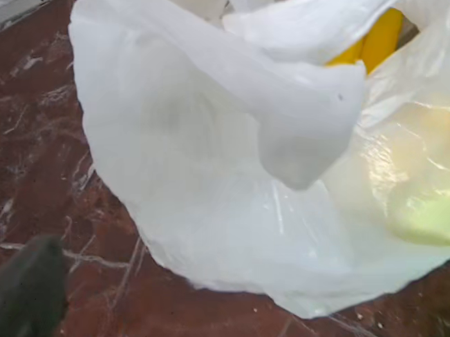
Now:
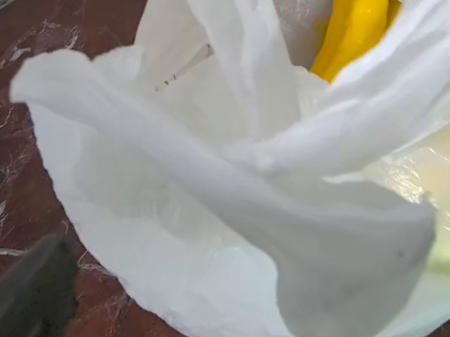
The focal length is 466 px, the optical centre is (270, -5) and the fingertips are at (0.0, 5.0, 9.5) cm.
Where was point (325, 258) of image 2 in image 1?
[294, 115]
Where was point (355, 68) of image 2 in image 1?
out of view
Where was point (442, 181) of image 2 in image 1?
[409, 154]
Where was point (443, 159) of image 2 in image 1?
[410, 133]
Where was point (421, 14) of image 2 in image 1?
out of view
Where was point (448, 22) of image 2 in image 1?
out of view
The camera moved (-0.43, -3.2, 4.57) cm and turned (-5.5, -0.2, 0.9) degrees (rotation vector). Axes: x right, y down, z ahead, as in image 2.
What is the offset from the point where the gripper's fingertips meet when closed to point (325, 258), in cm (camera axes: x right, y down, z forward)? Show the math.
Same point in image 1: (294, 115)
Lens distortion: small
With the camera's turn undone = (294, 115) rotated by (5.5, 0.2, -0.9) degrees = (297, 68)
Shift in y = 68 - 258 = -190 px
Pixels from centre = 68 - (-5) = 73 px
Depth = (focal length * move down - pixels from centre * move ahead) / shift = (466 * (-3.2) - 73 * 4.57) / (-190) = (-1491.2 - 333.61) / (-190) = -1824.81 / (-190) = 9.6 cm
Right of the camera ≈ 1.1 cm
Down from the camera ≈ 5.1 cm
Offset = (right, down, depth) - fingertips = (1.1, 5.1, 9.6) - (0.0, 5.0, 9.5) = (1.1, 0.1, 0.1) cm
Between the fingers? yes
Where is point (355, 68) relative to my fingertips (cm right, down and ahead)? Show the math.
Same point in image 1: out of view, so can't triangulate
Depth by eye ≈ 10.0 cm
Right of the camera = (x - centre x) * depth / focal length = (355 - 270) * 10.0 / 466 = 1.8 cm
Down from the camera = (y - centre y) * depth / focal length = (68 - (-5)) * 10.0 / 466 = 1.6 cm
Offset = (right, down, depth) - fingertips = (1.8, 1.6, 10.0) - (0.0, 5.0, 9.5) = (1.8, -3.4, 0.5) cm
Between the fingers? no
